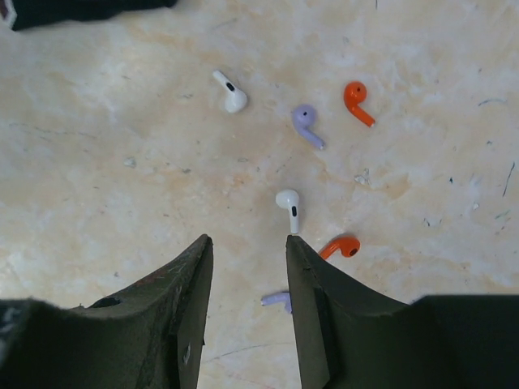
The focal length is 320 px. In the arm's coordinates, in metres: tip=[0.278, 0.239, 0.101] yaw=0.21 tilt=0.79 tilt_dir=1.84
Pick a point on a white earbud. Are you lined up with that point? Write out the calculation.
White earbud: pixel (287, 198)
Going straight down, the gripper lands at: (260, 214)
Offset right in the picture ≈ 0.019 m
Offset up in the picture ≈ 0.013 m
Picture right, in the arm's axes = (cos(yaw), sin(yaw)) = (cos(0.21), sin(0.21)) = (0.978, 0.208)
Picture up, in the arm's axes = (-sin(yaw), cos(yaw)) = (-0.208, 0.978)
Move = offset right · picture right + offset up · picture up = 0.019 · (0.978, 0.208) + 0.013 · (-0.208, 0.978) = (0.016, 0.017) m
New position = tip + move = (0.278, 0.239) + (0.016, 0.017) = (0.294, 0.256) m
Length of the move = √(0.016² + 0.017²) = 0.023 m
Lined up (within 0.02 m)? 0.023 ≥ 0.02, so no
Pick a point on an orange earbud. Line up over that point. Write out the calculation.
Orange earbud: pixel (355, 92)
Going straight down, the gripper lands at: (260, 214)
Offset right in the picture ≈ 0.063 m
Offset up in the picture ≈ 0.085 m
Picture right, in the arm's axes = (cos(yaw), sin(yaw)) = (cos(0.21), sin(0.21)) = (0.978, 0.208)
Picture up, in the arm's axes = (-sin(yaw), cos(yaw)) = (-0.208, 0.978)
Move = offset right · picture right + offset up · picture up = 0.063 · (0.978, 0.208) + 0.085 · (-0.208, 0.978) = (0.044, 0.096) m
New position = tip + move = (0.278, 0.239) + (0.044, 0.096) = (0.322, 0.335) m
Length of the move = √(0.044² + 0.096²) = 0.106 m
Lined up to begin with (within 0.02 m)? 0.106 ≥ 0.02, so no
